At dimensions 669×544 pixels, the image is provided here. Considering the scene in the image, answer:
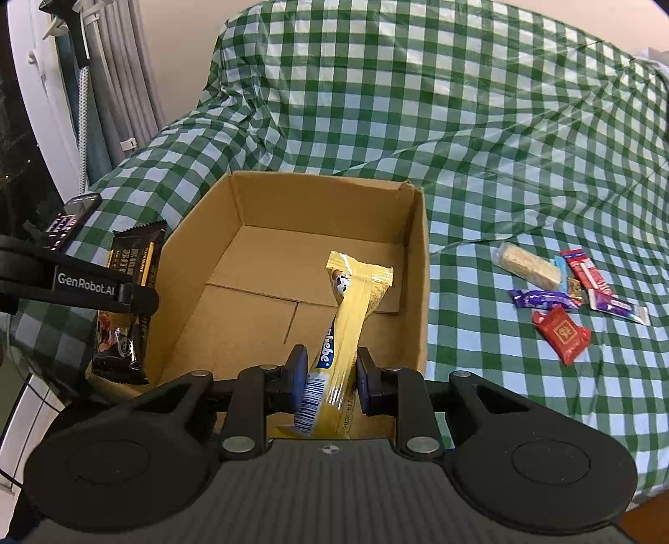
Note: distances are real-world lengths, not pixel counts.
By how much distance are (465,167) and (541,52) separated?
0.340m

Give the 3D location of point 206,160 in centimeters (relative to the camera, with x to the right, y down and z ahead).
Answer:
(-21.1, -20.2, 47.3)

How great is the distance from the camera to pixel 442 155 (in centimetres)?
49.7

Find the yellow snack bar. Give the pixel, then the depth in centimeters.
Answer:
(347,330), 13.4 centimeters

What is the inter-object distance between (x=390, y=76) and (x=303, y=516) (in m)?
0.665

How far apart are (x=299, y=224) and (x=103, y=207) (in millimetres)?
287

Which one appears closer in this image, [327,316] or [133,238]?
[133,238]

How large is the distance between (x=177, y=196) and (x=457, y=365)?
0.440m

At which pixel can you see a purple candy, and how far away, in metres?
(541, 299), 0.369 metres

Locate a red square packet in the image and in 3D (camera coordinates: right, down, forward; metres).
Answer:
(562,334), at (0.308, 0.073, 0.329)

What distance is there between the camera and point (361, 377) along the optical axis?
0.361 feet

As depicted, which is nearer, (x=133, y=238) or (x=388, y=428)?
(x=133, y=238)

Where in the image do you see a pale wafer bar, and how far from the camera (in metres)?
[529,263], 0.409 metres

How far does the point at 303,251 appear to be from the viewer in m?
0.440

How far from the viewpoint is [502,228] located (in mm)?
481

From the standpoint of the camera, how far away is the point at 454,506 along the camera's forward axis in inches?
1.52

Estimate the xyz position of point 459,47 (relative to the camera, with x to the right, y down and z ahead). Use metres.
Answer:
(0.254, -0.458, 0.454)

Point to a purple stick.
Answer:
[619, 307]

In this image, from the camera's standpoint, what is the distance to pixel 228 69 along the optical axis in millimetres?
563

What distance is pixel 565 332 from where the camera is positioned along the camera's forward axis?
0.329 metres

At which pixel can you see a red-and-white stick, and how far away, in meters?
(585, 270), 0.410 meters

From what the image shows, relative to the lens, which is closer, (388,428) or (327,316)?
(388,428)

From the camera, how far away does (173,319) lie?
332 millimetres
